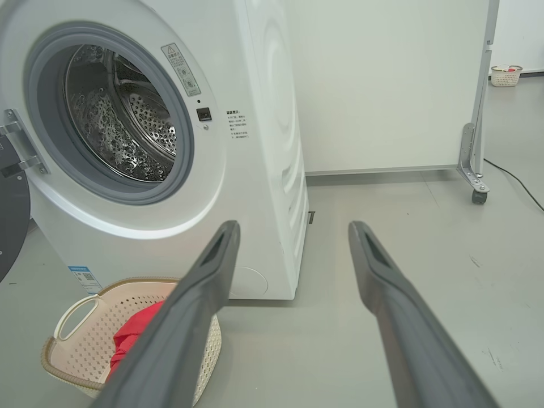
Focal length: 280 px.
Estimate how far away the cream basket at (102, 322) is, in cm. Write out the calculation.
True size ~ 21.7 cm
Edge pixels: (61, 380), (135, 278)
Size in pixels = sqrt((135 - 61)**2 + (380 - 278)**2) = 126 px
Distance = focal length * true size / size in pixels = 280 * 21.7 / 126 = 48.2 cm
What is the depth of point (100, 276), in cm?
67.6
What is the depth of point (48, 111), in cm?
50.7
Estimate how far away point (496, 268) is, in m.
0.662
